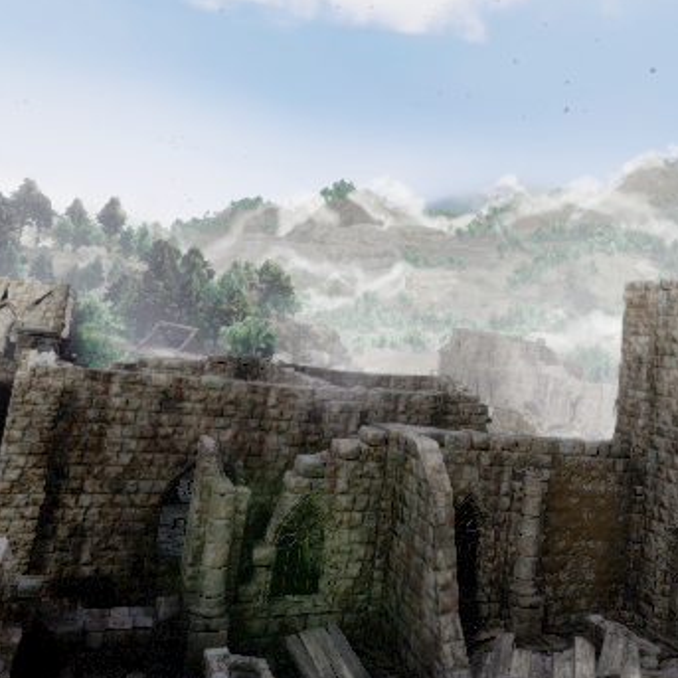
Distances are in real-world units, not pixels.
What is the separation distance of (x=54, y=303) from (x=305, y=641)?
2679cm

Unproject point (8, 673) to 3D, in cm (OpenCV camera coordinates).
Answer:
(-697, 702, 1476)

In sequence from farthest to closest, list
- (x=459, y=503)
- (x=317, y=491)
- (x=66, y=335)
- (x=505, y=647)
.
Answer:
(x=66, y=335) > (x=459, y=503) > (x=317, y=491) > (x=505, y=647)

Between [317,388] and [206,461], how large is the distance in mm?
6099

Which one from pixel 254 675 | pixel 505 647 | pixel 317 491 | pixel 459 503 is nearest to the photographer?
pixel 254 675

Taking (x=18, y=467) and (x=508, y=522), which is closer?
(x=18, y=467)

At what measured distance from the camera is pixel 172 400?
68.3ft

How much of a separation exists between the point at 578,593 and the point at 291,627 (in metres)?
10.2

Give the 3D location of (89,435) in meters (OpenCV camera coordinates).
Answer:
(-7.43, 2.81, 19.94)

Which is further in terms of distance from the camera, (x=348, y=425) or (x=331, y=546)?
(x=348, y=425)

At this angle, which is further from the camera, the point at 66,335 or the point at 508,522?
the point at 66,335

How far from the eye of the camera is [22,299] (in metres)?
36.4

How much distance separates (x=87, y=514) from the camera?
2006 centimetres

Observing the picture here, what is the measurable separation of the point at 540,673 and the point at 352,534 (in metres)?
6.00

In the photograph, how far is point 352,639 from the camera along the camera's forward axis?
19.4 meters

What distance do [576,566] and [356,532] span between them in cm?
840

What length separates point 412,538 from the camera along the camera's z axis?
17856 mm

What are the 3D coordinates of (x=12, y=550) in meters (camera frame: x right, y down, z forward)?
(-9.10, 5.83, 19.10)

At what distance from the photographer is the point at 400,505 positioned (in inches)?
738

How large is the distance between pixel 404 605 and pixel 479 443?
533 cm

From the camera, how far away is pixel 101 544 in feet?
66.4

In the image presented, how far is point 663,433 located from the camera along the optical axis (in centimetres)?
2209

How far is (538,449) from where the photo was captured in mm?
21303
